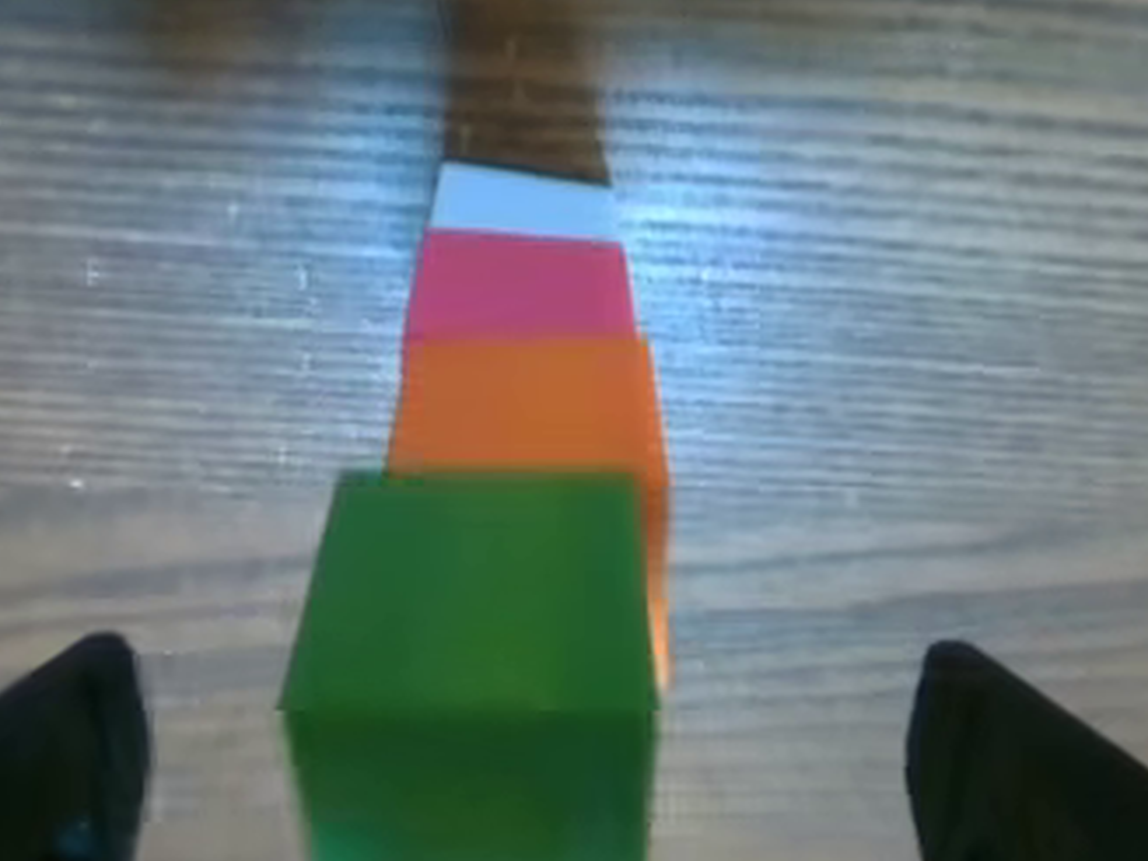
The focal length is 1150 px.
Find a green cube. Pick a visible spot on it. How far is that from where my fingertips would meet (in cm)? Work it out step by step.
Where the fingertips would meet: pixel (533, 696), depth: about 9.9 cm
Green cube: pixel (470, 701), depth: about 8.0 cm
Ahead = object depth - fingertip depth = 8.0 - 9.9 = -1.9 cm
Right of the fingertips: about -0.4 cm
Down from the fingertips: about -0.6 cm
Distance = sqrt(ahead^2 + right^2 + down^2) = sqrt((-1.9)^2 + (-0.4)^2 + (-0.6)^2) = 2.0 cm
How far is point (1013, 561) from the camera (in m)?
0.205
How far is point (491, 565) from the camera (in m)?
0.091
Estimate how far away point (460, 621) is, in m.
0.086
